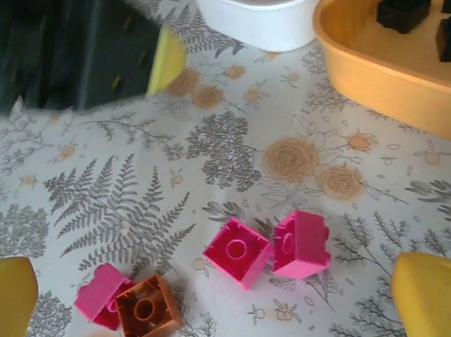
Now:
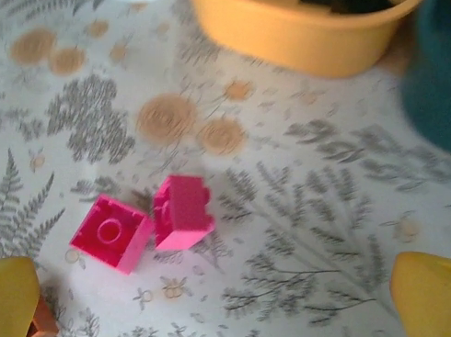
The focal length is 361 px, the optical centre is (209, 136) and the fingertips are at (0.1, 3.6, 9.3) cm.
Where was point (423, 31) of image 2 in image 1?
out of view
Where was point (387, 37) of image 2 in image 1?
out of view
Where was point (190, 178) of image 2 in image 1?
[313, 216]
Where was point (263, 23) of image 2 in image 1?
[393, 84]
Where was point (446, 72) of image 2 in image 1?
out of view
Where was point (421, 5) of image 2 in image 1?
out of view
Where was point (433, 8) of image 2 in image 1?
out of view
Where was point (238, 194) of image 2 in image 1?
[354, 238]
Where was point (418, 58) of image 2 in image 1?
out of view
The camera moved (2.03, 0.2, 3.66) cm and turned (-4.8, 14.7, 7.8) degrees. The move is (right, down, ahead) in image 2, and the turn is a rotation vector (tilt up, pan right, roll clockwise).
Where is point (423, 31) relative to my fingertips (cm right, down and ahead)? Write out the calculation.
Same point in image 1: out of view, so can't triangulate
Depth by eye ≈ 17.1 cm
Right of the camera ≈ 10.3 cm
Down from the camera ≈ -5.1 cm
Offset = (right, down, depth) − fingertips = (10.3, -5.1, 17.1) − (0.1, 3.6, 9.3) = (10.2, -8.7, 7.8) cm
If I closed now, would that point be between the fingertips? no
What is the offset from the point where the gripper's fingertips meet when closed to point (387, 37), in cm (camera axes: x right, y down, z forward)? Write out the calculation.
Same point in image 1: out of view, so can't triangulate
Depth by eye ≈ 21.1 cm
Right of the camera = (x − centre x) × depth ÷ focal length = (387 − 209) × 21.1 ÷ 361 = 10.4 cm
Down from the camera = (y − centre y) × depth ÷ focal length = (37 − 136) × 21.1 ÷ 361 = -5.8 cm
Offset = (right, down, depth) − fingertips = (10.4, -5.8, 21.1) − (0.1, 3.6, 9.3) = (10.3, -9.4, 11.8) cm
If I closed now, would that point be between the fingertips? no
